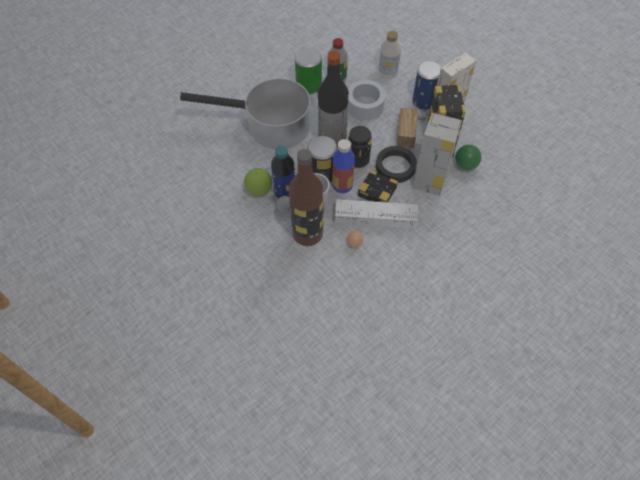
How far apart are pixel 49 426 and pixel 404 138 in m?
1.073

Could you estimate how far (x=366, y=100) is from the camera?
172.7 cm

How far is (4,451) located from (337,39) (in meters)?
1.263

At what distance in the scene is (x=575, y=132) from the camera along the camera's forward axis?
1.661m

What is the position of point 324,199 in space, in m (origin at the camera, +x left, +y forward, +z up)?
(-0.011, 1.463, 0.097)

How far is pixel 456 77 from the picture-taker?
1.529 metres

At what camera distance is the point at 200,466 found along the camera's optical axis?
3.994ft

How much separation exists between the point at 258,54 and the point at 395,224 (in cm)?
71.4

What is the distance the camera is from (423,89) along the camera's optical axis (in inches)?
64.59

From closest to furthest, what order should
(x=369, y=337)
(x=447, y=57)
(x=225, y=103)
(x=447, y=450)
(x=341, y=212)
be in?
(x=447, y=450), (x=369, y=337), (x=341, y=212), (x=225, y=103), (x=447, y=57)

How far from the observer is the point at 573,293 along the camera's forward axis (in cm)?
141.0

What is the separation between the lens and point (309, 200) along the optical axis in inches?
51.93

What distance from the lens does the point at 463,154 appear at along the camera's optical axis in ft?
5.081

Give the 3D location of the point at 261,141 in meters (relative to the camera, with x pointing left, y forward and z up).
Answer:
(0.156, 1.628, 0.262)

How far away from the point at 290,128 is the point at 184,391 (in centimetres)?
70.0

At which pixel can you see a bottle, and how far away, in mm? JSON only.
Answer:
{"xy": [389, 56], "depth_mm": 1698}

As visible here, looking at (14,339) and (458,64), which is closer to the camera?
(14,339)

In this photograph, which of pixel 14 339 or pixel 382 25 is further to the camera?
pixel 382 25
